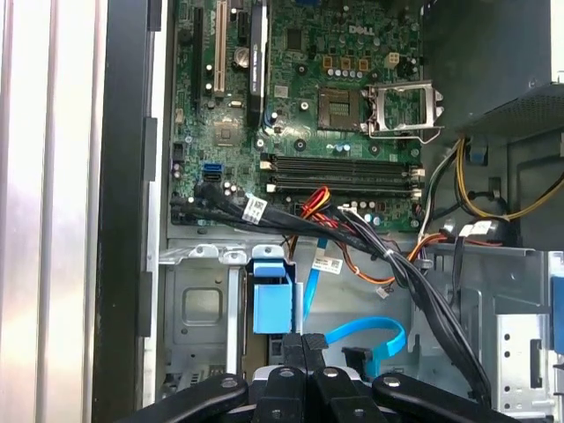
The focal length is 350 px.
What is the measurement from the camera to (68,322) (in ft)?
1.053

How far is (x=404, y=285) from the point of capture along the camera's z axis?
0.281 metres

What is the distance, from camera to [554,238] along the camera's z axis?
320 millimetres

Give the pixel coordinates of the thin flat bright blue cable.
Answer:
(372,322)

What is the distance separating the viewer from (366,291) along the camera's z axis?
0.358 metres

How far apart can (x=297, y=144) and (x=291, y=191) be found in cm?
5.0

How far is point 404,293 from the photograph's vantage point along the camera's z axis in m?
0.363

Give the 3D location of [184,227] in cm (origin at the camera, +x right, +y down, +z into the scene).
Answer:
(-9.0, 1.2, 32.9)

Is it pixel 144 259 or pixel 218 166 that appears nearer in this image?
pixel 144 259

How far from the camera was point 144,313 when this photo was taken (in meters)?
0.168

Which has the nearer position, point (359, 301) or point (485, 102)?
point (485, 102)

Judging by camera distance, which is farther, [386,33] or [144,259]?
[386,33]

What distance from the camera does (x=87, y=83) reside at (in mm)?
332

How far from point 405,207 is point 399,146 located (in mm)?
62

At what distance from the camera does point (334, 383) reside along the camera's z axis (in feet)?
0.352

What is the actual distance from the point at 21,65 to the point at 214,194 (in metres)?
0.234

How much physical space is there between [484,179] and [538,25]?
0.578 ft

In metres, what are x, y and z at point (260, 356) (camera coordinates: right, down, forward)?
(-0.011, 0.077, 0.192)
